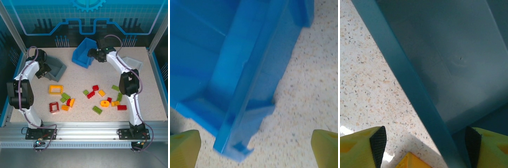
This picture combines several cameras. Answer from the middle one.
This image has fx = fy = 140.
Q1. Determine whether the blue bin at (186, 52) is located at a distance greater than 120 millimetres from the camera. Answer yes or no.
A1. yes

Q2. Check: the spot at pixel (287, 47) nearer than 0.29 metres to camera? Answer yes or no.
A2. yes

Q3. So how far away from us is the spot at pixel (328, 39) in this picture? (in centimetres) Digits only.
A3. 19

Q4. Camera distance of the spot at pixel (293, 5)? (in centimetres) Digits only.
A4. 14

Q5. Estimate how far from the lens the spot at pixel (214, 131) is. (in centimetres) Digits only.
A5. 19

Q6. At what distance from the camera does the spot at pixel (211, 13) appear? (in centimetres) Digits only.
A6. 21

